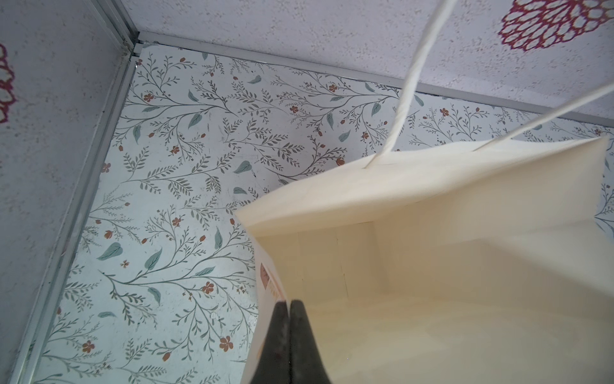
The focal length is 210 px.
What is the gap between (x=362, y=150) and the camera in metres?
0.403

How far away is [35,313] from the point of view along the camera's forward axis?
295 mm

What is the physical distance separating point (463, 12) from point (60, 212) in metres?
0.736

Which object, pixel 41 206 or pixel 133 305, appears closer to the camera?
pixel 133 305

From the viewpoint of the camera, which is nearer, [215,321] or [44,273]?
[215,321]

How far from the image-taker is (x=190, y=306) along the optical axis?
31.1 centimetres

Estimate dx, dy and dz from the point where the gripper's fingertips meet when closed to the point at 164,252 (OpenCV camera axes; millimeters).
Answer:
(-186, 36, 231)

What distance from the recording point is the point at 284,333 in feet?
0.244

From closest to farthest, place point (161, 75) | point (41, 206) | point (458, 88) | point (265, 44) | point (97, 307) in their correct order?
point (97, 307) < point (41, 206) < point (161, 75) < point (265, 44) < point (458, 88)

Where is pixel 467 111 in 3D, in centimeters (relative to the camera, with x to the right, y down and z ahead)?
(37.7, -15.7, 45.4)

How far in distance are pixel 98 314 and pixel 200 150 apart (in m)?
0.261

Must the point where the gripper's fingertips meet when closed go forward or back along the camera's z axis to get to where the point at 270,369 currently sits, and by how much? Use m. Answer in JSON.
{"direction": "back", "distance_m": 0.032}

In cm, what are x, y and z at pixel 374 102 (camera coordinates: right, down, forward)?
(17.1, -16.6, 43.2)

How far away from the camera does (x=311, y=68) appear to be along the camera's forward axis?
1.434ft

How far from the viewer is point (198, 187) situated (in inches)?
13.91

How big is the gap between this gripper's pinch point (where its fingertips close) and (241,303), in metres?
0.258

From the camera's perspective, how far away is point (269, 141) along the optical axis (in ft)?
1.267

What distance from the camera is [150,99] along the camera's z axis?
1.254ft

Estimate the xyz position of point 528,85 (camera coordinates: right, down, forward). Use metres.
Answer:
(0.529, -0.216, 0.475)

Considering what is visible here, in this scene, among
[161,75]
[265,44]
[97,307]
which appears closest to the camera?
[97,307]

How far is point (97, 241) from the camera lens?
319 mm

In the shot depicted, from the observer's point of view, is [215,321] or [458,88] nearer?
[215,321]

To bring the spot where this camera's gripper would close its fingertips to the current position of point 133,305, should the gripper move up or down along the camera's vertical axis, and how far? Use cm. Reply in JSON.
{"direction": "down", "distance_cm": 10.1}

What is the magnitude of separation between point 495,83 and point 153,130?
2.322ft

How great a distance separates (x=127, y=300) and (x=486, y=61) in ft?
2.452

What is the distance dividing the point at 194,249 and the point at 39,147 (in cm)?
26.5

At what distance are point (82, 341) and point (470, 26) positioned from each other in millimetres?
753
